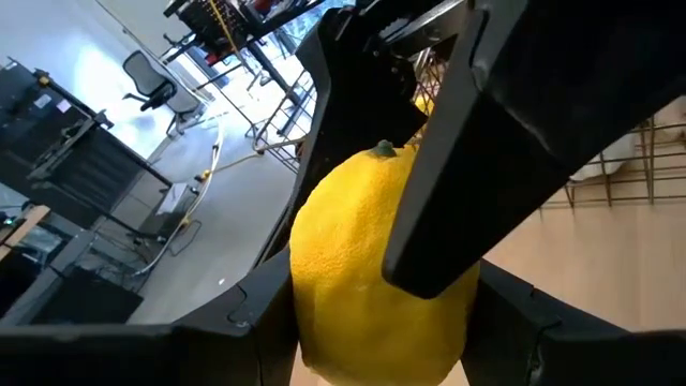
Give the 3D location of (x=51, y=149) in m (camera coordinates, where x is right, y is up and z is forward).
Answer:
(-2.178, 0.345, 2.544)

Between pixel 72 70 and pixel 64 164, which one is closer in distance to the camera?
pixel 64 164

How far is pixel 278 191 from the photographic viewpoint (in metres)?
2.470

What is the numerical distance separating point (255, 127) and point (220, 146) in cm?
58.8

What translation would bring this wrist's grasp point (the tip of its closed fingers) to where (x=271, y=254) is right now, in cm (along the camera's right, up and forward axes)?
(-11.0, -6.0, 35.9)

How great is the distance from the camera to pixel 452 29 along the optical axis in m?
0.118

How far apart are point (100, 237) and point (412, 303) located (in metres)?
3.334

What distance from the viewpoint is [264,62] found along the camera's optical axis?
2945 mm

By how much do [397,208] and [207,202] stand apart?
10.624 ft

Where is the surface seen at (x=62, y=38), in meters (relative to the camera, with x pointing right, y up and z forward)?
(-2.948, 1.644, 3.576)

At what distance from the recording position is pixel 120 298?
2455mm

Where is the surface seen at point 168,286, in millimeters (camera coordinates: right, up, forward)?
(-1271, -650, 2475)

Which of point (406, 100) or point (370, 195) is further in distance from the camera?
point (406, 100)

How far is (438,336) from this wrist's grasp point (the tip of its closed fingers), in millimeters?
42

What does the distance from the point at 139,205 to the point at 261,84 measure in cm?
182.4

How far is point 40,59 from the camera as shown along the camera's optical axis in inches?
135.17

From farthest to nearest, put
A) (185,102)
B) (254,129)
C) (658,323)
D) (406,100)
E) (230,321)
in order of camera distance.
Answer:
(185,102), (254,129), (658,323), (406,100), (230,321)

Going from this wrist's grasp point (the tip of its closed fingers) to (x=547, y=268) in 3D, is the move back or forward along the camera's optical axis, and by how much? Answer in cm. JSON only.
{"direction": "forward", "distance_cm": 15.9}

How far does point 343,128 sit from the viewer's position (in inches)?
4.90

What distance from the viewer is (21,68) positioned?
2350 mm

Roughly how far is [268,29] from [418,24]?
231.6cm

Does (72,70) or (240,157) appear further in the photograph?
(72,70)

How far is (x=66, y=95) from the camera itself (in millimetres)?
2462

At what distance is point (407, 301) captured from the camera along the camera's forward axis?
0.068 metres

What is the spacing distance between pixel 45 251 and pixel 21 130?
872 millimetres

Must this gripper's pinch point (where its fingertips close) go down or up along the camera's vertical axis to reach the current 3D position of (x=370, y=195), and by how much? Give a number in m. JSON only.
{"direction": "up", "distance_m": 0.019}

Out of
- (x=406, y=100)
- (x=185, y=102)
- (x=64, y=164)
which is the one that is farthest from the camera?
(x=185, y=102)
